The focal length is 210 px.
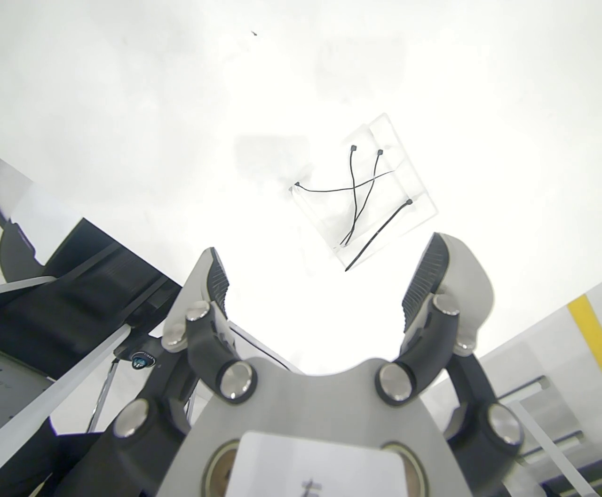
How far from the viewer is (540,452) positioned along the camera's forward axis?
152.3cm

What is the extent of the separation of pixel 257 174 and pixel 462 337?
18.9cm

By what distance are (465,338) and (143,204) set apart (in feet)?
0.874

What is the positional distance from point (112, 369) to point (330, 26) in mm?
1598

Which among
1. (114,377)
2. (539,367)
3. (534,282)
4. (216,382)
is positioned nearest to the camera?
(216,382)

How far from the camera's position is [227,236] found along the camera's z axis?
8.59 inches

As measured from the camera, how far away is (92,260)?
1.729ft

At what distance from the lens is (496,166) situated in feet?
0.670

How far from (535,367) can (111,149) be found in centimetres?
208.7

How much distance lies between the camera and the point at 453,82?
17.9cm

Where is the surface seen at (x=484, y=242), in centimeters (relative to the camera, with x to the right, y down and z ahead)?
(18.3, 1.1, 23.2)

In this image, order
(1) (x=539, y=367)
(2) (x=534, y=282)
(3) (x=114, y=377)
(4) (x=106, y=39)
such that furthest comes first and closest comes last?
(1) (x=539, y=367), (3) (x=114, y=377), (2) (x=534, y=282), (4) (x=106, y=39)

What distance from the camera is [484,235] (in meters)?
0.229

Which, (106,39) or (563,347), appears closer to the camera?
(106,39)

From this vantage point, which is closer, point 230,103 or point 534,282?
point 230,103

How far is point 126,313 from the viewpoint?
535 mm

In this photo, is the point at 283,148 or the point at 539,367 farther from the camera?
the point at 539,367

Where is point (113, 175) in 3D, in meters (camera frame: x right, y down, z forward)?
(-0.190, -0.052, 0.194)

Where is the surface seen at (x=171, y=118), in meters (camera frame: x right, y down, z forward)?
(-0.127, -0.098, 0.181)

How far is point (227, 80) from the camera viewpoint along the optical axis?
0.173 meters

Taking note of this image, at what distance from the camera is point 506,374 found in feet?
4.286

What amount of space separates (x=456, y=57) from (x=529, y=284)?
0.262m

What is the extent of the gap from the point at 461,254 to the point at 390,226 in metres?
0.132
